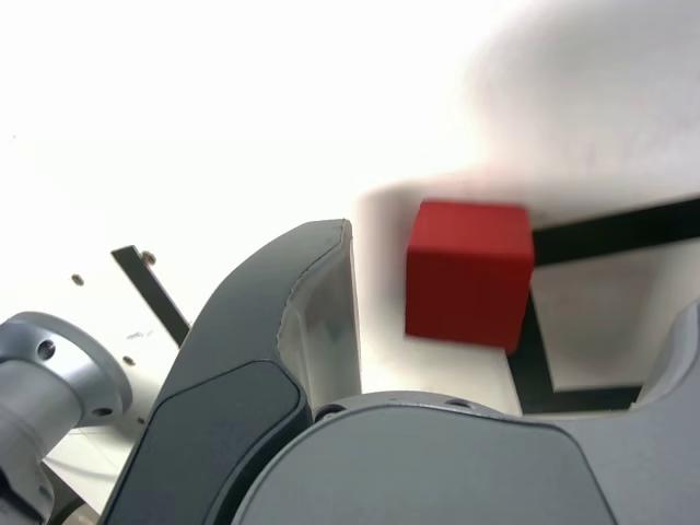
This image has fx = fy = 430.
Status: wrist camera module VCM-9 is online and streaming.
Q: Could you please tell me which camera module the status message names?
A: The status message names camera module VCM-9.
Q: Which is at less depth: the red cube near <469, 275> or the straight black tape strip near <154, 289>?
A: The red cube
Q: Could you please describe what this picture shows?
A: A grey robot gripper is positioned over a white surface, with a red cube resting near some black strips between its fingers.
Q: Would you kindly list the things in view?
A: Red cube, grey gripper, black strips, white surface, silver metal part
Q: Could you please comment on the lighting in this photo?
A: The lighting is very bright, and much of the white surface looks overexposed.
